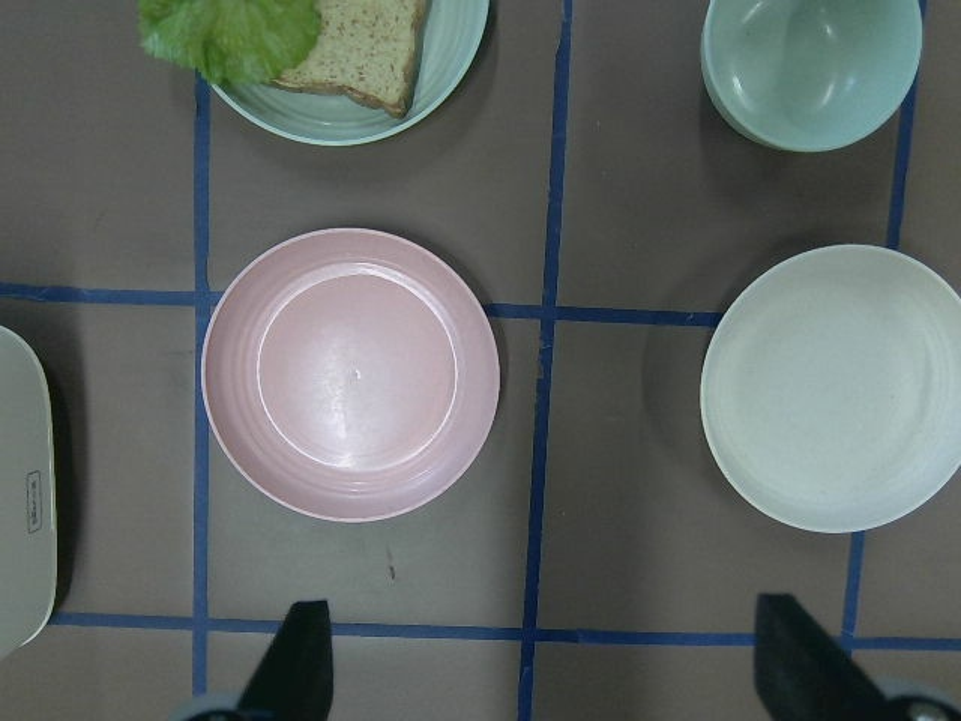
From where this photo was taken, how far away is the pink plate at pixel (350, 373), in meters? 0.499 meters, roughly.
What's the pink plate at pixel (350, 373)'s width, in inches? That'd be about 8.1 inches.
